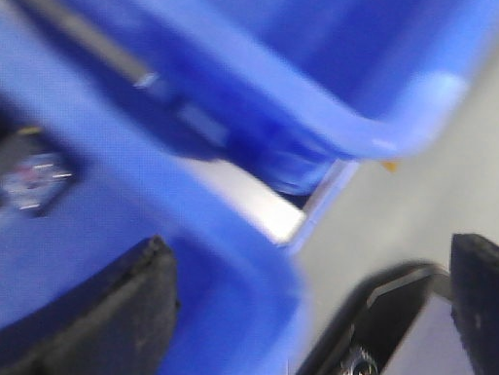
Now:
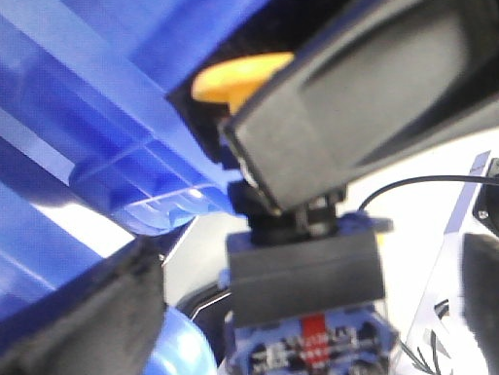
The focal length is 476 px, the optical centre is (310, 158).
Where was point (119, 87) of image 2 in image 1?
[207, 28]
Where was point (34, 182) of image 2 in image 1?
[191, 143]
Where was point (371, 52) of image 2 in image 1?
out of view
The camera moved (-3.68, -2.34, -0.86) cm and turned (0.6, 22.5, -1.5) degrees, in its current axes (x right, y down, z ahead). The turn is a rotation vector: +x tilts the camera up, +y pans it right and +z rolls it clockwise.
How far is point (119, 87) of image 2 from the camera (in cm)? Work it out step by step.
Match in image 1: (207, 28)
Lens distortion: small
Without the rotation = (207, 28) rotated by (-0.6, -22.5, 1.5) degrees = (-14, 4)
Parallax in x = -14 - 119 = -133 px
Pixels from centre = -14 - 310 = -324 px
Depth = (focal length * move right - pixels from centre * move ahead) / parallax = (476 * (-3.68) - (-324) * (-0.86)) / (-133) = (-1751.68 - 278.64) / (-133) = -2030.32 / (-133) = 15.3 cm
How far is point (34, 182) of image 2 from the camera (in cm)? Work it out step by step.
Match in image 1: (191, 143)
Lens distortion: small
Without the rotation = (191, 143) rotated by (-0.6, -22.5, 1.5) degrees = (-42, 139)
Parallax in x = -42 - 34 = -76 px
Pixels from centre = -42 - 310 = -352 px
Depth = (focal length * move right - pixels from centre * move ahead) / parallax = (476 * (-3.68) - (-352) * (-0.86)) / (-76) = (-1751.68 - 302.72) / (-76) = -2054.4 / (-76) = 27.0 cm
